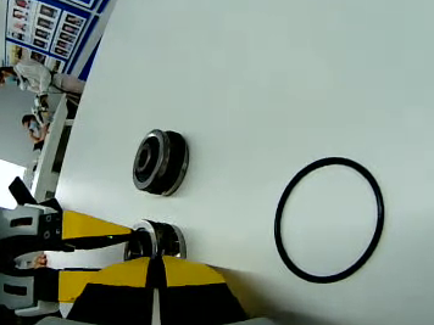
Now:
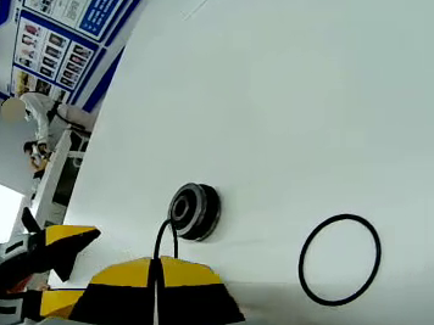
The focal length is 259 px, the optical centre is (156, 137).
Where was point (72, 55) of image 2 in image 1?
[64, 24]
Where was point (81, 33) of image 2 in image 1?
[72, 2]
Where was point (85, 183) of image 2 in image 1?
[74, 148]
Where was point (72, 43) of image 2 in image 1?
[64, 12]
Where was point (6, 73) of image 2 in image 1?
[0, 49]
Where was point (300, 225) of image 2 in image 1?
[274, 174]
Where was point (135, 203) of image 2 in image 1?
[113, 162]
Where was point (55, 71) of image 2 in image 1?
[48, 42]
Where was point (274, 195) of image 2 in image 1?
[245, 138]
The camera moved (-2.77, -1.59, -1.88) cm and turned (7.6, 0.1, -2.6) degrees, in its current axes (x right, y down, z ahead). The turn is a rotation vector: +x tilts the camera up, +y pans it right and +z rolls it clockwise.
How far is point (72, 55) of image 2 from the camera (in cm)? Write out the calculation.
In image 1: (64, 24)
Lens distortion: too large to triangulate
Depth by eye ≈ 293.7 cm
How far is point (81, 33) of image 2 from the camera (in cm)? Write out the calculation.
In image 1: (72, 2)
Lens distortion: too large to triangulate
Depth by eye ≈ 262.4 cm
